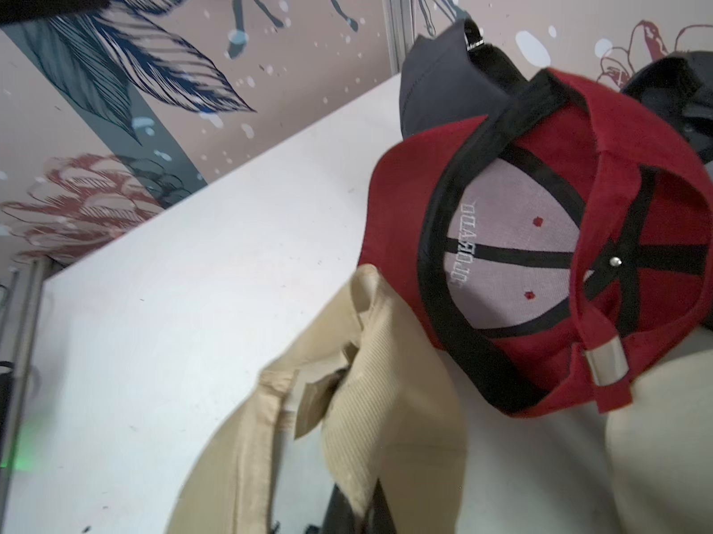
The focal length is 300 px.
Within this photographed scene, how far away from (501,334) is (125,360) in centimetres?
38.9

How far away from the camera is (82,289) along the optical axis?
1.397 ft

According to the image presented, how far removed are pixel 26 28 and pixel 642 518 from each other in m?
0.714

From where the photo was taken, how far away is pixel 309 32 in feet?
1.705

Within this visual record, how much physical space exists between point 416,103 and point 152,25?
40.7cm

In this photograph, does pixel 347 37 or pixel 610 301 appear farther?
pixel 347 37

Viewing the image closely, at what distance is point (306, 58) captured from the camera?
0.542 metres

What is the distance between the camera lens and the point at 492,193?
0.275 metres

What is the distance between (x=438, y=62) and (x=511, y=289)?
0.195 metres

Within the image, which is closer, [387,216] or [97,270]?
[387,216]

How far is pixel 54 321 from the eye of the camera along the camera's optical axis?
0.400m

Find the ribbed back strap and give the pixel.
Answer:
[364,370]

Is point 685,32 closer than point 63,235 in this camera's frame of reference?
Yes

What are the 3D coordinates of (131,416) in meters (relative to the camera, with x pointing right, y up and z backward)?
(-0.220, -0.136, -0.297)

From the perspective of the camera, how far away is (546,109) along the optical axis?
213 mm

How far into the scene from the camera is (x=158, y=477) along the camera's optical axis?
0.257m

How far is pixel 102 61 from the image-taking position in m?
0.413

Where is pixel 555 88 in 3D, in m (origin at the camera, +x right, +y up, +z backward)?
(0.134, 0.112, -0.199)
